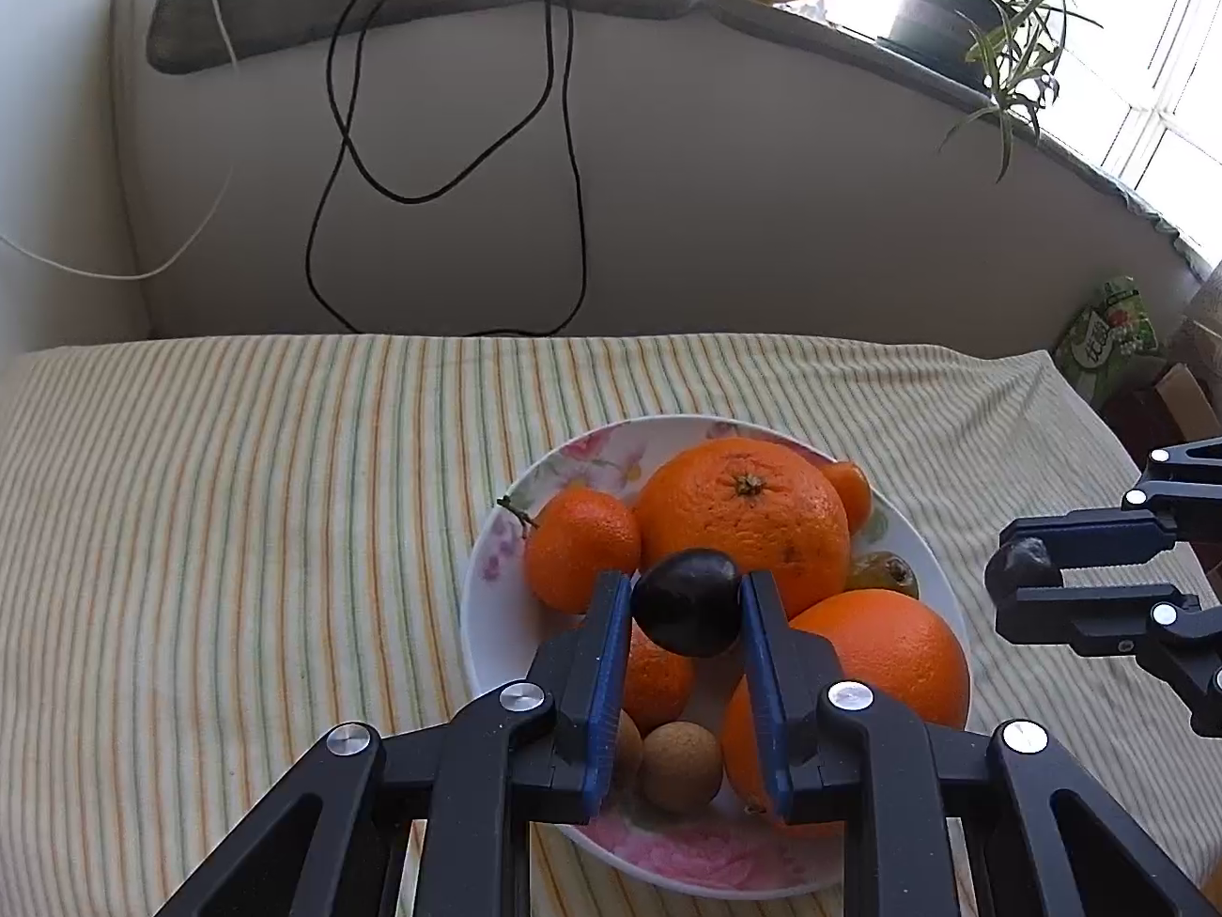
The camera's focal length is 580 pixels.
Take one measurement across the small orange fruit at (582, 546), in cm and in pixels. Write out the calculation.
Physical size ≈ 3.8 cm
Edge pixels: (526, 579), (633, 516)
Size in pixels = √((633 − 526)² + (579 − 516)²) = 124 px
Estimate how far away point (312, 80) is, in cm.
28.4
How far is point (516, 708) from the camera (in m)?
0.076
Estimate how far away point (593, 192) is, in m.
0.436
